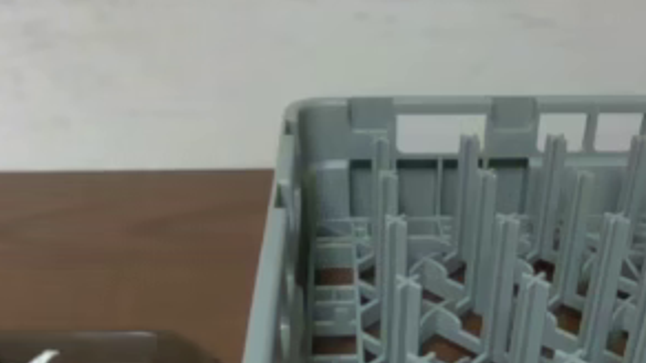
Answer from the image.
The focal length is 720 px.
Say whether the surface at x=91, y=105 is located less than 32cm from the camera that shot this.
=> no
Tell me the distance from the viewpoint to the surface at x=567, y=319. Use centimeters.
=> about 39.9cm
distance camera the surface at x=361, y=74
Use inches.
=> about 23.2in
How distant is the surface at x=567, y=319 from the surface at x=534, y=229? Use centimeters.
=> about 7.4cm
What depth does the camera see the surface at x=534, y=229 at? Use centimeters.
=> about 45.5cm
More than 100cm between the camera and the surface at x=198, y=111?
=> no
